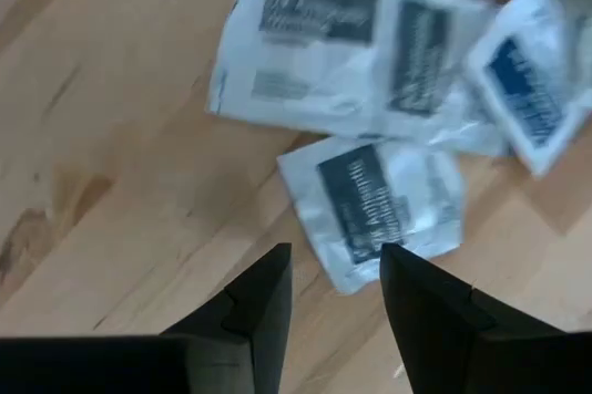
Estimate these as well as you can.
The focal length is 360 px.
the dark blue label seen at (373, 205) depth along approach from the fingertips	0.5 inches
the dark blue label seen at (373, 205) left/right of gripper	Right
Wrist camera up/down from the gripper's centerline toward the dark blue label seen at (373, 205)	Up
